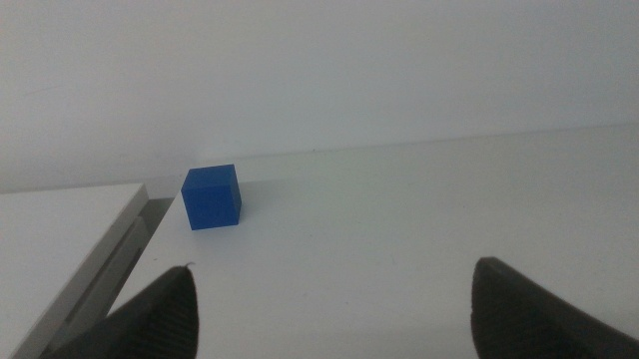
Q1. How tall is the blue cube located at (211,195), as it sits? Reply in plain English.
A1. It's 5.1 cm tall.

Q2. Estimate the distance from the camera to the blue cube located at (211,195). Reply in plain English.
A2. The blue cube located at (211,195) sits about 46.8 cm away.

